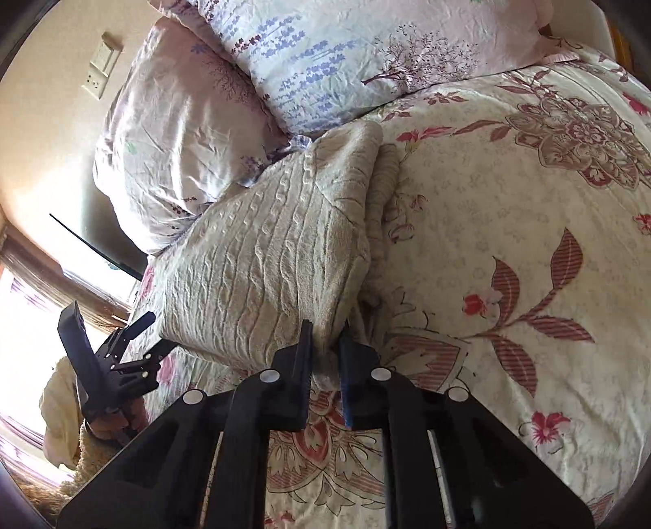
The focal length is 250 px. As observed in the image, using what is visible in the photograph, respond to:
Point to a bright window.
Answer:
(24, 318)

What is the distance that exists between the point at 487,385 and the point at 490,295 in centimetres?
4.5

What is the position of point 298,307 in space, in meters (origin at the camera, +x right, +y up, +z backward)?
(-0.014, -0.023, -0.131)

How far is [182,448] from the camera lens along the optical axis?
0.044 meters

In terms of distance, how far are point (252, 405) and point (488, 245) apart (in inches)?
5.37

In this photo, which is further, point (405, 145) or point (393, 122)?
point (393, 122)

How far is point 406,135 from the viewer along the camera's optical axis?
0.209 meters

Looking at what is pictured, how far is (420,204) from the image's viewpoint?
0.164 m

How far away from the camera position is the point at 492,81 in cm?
17.5

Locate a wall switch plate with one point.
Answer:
[101,65]

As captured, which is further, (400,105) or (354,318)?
(400,105)

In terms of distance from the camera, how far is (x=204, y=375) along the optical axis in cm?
20.2

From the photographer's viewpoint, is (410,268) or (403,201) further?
(403,201)

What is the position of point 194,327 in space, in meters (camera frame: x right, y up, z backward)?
(-0.105, -0.051, -0.177)

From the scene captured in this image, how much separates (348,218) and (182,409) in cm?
10.6

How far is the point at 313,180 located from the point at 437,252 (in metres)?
0.096

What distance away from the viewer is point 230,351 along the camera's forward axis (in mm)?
151

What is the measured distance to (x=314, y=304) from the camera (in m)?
0.121

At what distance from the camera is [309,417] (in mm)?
133
